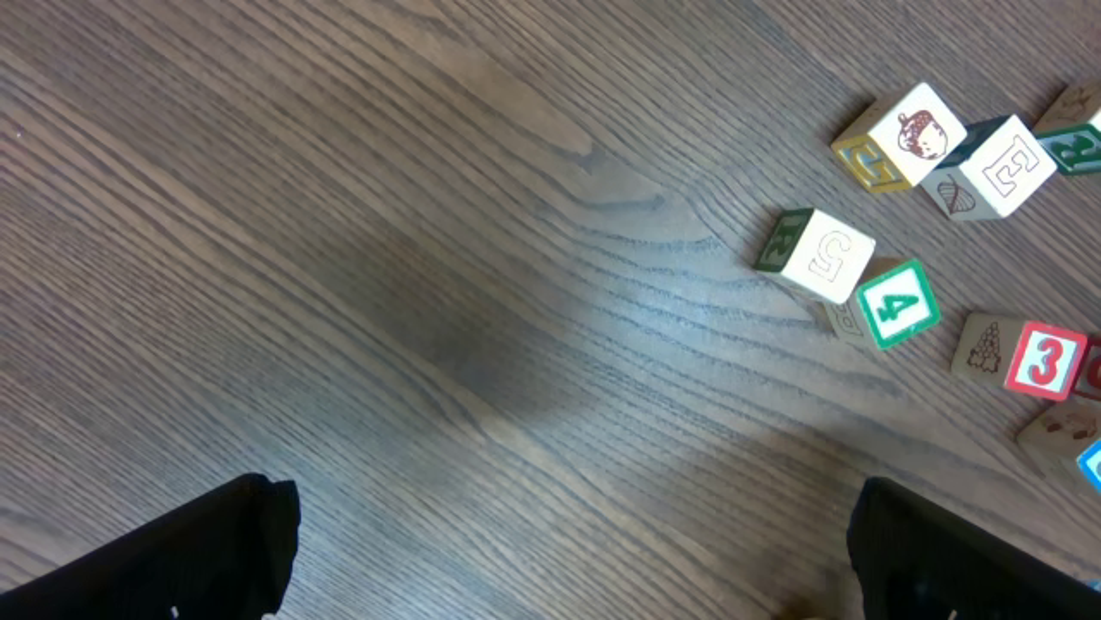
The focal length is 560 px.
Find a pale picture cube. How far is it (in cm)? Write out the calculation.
Position in the image: (816, 255)
Edge pixels: (773, 233), (859, 276)
Size in pixels = sqrt((859 - 773)**2 + (276 - 233)**2) = 96 px
Physical size ~ 3.9 cm
Depth = focal length * physical size / size in pixels = 560 * 3.9 / 96 = 22.8 cm
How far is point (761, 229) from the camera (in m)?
0.253
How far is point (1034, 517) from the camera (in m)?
0.277
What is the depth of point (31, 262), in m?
0.237
